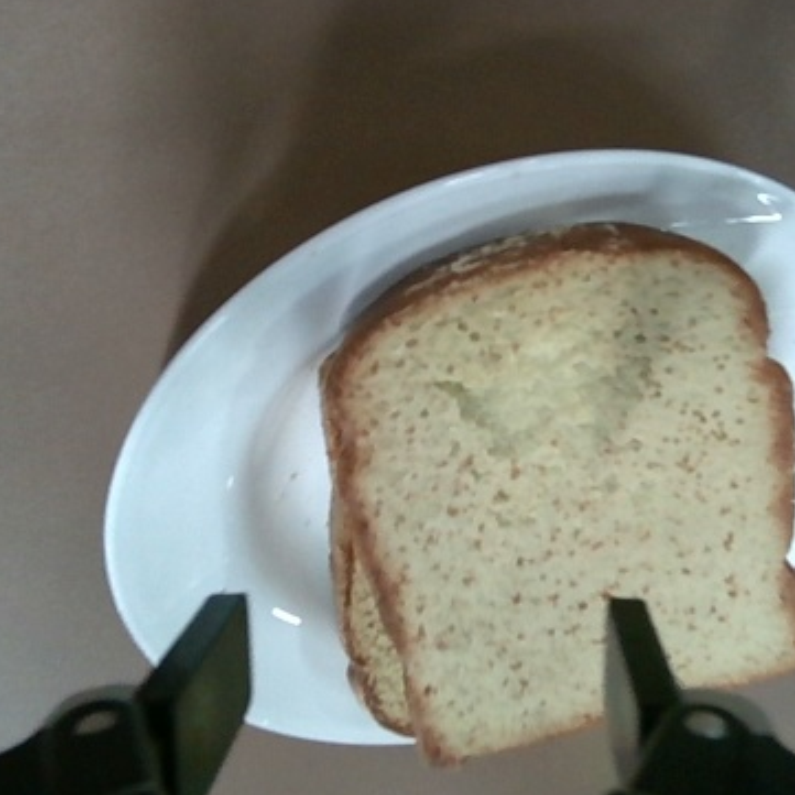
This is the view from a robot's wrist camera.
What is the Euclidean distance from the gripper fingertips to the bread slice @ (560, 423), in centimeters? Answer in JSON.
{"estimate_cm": 6.0}
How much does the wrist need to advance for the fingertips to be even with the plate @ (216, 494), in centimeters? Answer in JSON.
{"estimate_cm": 5.5}
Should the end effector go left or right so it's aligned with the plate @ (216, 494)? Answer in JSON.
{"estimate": "left"}
